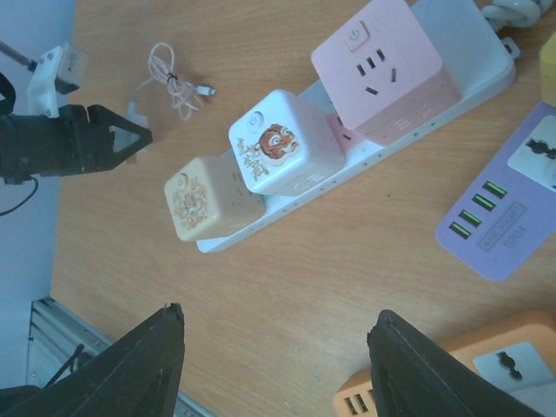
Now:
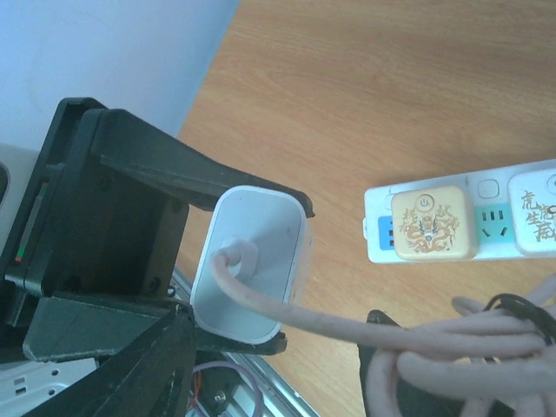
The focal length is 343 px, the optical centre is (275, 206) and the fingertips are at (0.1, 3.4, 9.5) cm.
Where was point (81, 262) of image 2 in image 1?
out of view
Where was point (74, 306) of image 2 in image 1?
out of view
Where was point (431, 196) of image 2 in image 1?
[184, 174]
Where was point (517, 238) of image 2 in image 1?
[246, 184]
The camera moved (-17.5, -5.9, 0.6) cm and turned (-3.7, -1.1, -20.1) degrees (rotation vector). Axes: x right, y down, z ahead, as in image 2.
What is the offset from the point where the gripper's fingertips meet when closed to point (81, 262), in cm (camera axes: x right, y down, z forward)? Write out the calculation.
In image 1: out of view, so can't triangulate
Depth by eye: about 12.3 cm
Right of the camera = (x - centre x) * depth / focal length = (81 - 275) * 12.3 / 343 = -7.0 cm
Down from the camera = (y - centre y) * depth / focal length = (262 - 206) * 12.3 / 343 = 2.0 cm
Offset = (right, down, depth) - fingertips = (-7.0, 2.0, 12.3) - (0.1, 3.4, 9.5) = (-7.1, -1.4, 2.8) cm
Between the fingers? no
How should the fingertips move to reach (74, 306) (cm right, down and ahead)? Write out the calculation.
In image 1: out of view, so can't triangulate
Depth by eye: about 10.8 cm
Right of the camera = (x - centre x) * depth / focal length = (74 - 275) * 10.8 / 343 = -6.3 cm
Down from the camera = (y - centre y) * depth / focal length = (306 - 206) * 10.8 / 343 = 3.1 cm
Offset = (right, down, depth) - fingertips = (-6.3, 3.1, 10.8) - (0.1, 3.4, 9.5) = (-6.4, -0.3, 1.3) cm
Between the fingers? no
